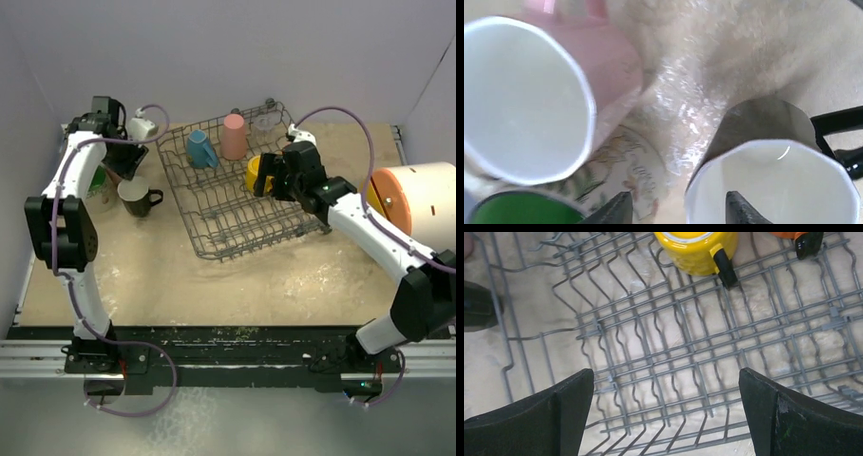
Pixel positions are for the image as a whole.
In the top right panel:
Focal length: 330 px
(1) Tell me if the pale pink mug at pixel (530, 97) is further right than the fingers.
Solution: No.
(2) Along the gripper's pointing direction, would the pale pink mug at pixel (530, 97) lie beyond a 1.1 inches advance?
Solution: Yes.
